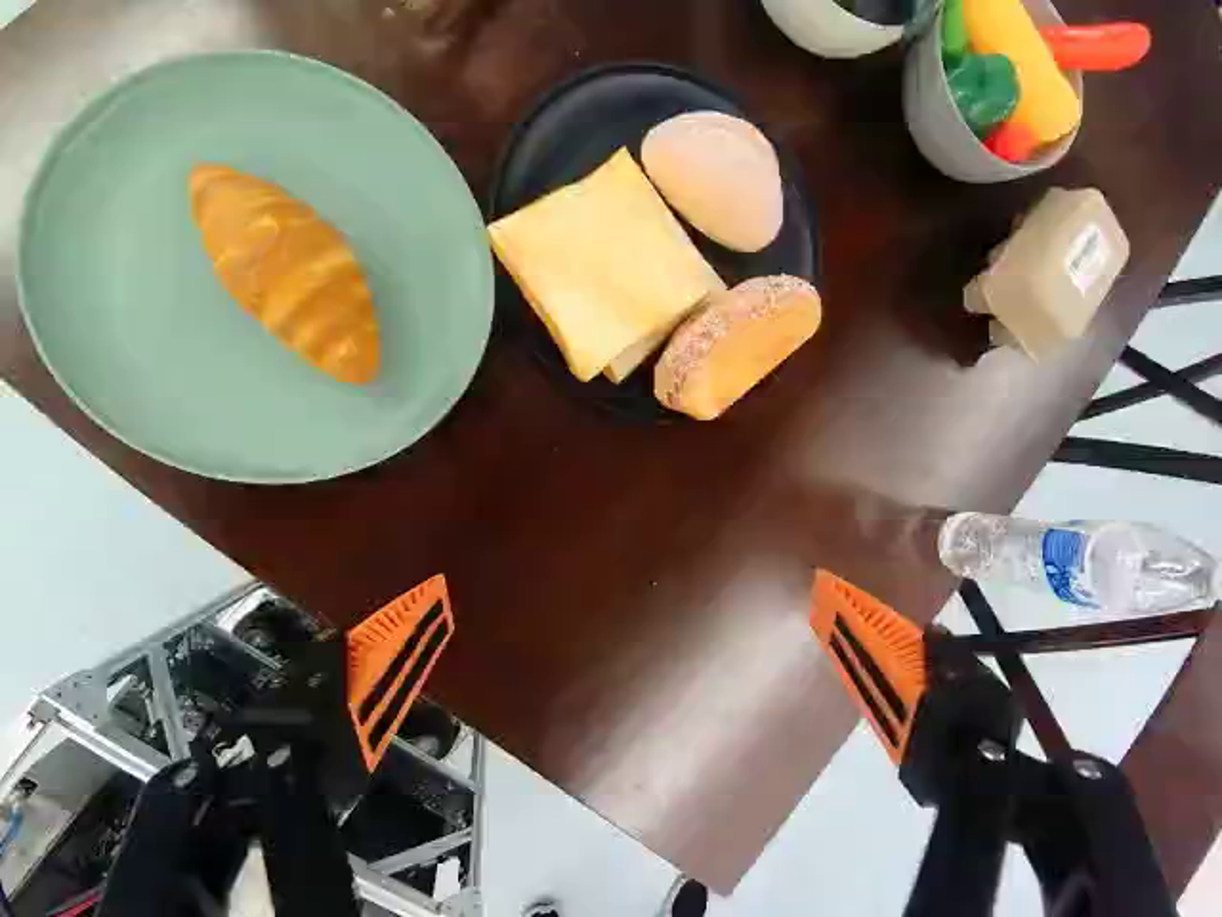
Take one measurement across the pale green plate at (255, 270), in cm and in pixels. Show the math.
Actual size ≈ 25.7 cm
Opposite edges: (255, 52), (255, 482)
Apparent size = 482 − 52 = 430 px
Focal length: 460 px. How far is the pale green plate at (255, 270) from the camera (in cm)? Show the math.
Distance from the camera = focal length × actual size ÷ apparent size = 460 × 25.7 ÷ 430 = 27.5 cm
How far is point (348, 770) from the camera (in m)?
0.116
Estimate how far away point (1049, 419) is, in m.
0.467
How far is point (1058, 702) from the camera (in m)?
1.554
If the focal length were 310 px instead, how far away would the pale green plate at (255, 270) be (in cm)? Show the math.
Distance from the camera = focal length × actual size ÷ apparent size = 310 × 25.7 ÷ 430 = 18.5 cm
